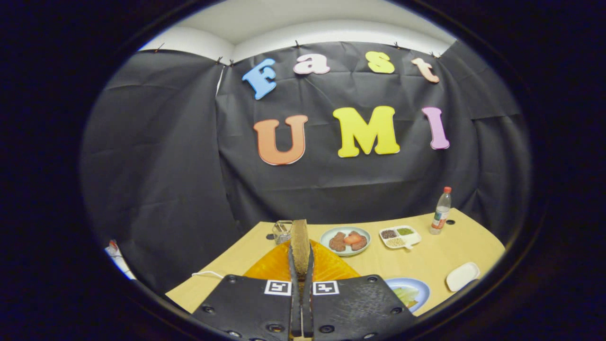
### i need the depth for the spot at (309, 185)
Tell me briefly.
Estimated at 85.0 centimeters.

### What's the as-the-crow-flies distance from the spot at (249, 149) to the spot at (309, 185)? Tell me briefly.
44.2 centimeters or so.

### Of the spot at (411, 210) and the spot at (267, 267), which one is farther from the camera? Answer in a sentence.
That's the spot at (411, 210).

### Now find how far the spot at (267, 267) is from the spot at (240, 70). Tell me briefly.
Approximately 133.8 centimeters.

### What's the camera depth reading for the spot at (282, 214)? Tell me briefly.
About 89.0 centimeters from the camera.

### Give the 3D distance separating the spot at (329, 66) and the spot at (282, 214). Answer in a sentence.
It's about 113.4 centimeters.

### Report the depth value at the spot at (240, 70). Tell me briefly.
Roughly 82.3 centimeters.

